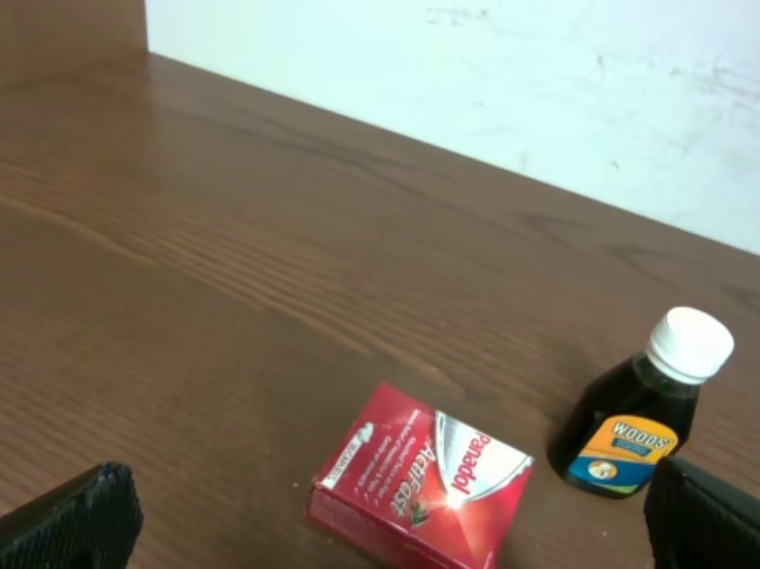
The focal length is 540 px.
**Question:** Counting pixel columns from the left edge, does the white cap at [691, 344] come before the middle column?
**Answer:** no

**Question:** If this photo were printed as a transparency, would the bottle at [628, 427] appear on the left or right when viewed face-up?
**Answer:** right

